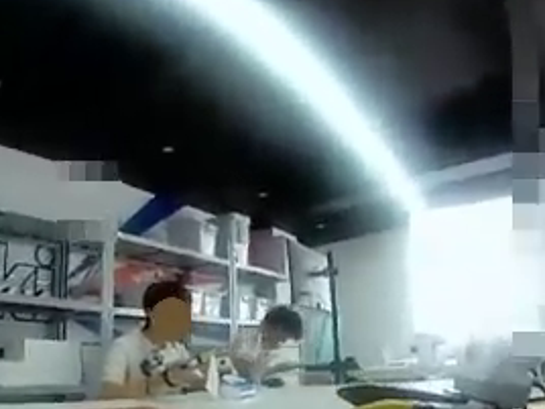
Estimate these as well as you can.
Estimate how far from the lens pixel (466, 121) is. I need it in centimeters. 407.9 centimeters
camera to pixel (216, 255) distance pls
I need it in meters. 4.102 meters
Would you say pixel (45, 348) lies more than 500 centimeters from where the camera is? no
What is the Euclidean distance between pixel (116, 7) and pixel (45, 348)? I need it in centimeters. 216.0 centimeters
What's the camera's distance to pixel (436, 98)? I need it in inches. 146.9 inches
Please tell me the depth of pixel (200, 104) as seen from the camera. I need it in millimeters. 3351 millimeters
